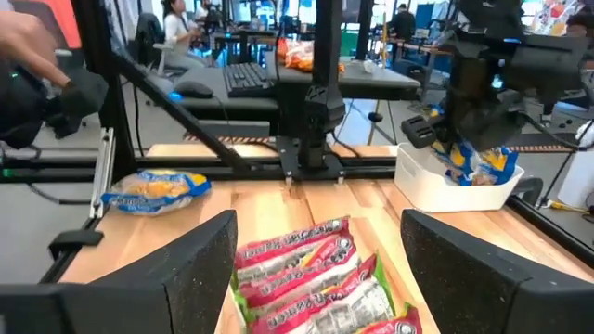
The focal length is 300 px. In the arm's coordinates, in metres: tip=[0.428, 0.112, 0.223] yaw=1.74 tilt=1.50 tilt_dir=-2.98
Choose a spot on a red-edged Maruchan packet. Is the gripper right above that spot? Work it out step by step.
Red-edged Maruchan packet: at (271, 255)
Where the gripper would land: below the picture
Offset right in the picture ≈ -0.025 m
Offset up in the picture ≈ 0.120 m
Picture right, in the arm's axes = (cos(yaw), sin(yaw)) = (cos(1.74), sin(1.74)) = (-0.168, 0.986)
Picture up, in the arm's axes = (-sin(yaw), cos(yaw)) = (-0.986, -0.168)
Move = offset right × picture right + offset up × picture up = -0.025 × (-0.168, 0.986) + 0.120 × (-0.986, -0.168) = (-0.114, -0.045) m
Target = tip + move = (0.428, 0.112) + (-0.114, -0.045) = (0.314, 0.067) m
Distance to move = √((-0.114)² + (-0.045)²) = 0.123 m
Lined up (within 0.02 m)? 0.123 ≥ 0.02, so no
